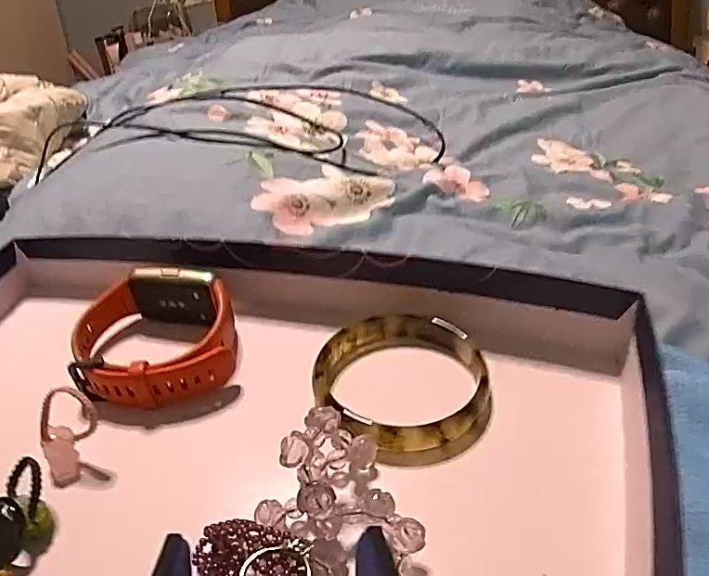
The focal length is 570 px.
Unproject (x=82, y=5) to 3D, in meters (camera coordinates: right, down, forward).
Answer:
(-1.256, -1.494, 2.371)

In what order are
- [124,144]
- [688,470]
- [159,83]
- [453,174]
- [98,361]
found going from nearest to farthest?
[688,470] → [98,361] → [124,144] → [453,174] → [159,83]

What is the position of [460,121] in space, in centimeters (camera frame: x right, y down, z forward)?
(16.0, -25.1, 81.6)

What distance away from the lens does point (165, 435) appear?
0.611 ft

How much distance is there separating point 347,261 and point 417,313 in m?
0.03

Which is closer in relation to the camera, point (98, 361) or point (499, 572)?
point (499, 572)

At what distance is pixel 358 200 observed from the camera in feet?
1.77

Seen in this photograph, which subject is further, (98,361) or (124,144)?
(124,144)

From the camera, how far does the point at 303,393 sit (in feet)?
0.66

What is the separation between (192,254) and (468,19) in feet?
4.24

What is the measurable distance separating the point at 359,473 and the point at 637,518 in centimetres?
8.5

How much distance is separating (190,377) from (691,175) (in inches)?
28.65

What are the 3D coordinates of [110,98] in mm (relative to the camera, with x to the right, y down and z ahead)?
(-490, -423, 1087)

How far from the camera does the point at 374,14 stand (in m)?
1.31

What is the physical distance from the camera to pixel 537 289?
0.21 meters

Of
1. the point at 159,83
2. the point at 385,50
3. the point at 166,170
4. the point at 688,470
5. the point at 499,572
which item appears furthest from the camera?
the point at 159,83

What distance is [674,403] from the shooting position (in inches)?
7.44

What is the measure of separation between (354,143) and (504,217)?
0.22 meters

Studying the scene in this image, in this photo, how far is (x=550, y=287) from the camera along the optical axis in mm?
205

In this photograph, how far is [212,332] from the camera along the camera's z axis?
0.665 feet

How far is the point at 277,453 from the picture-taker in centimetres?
17.8

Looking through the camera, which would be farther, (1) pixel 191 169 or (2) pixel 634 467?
(1) pixel 191 169

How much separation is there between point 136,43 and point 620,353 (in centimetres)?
249.7
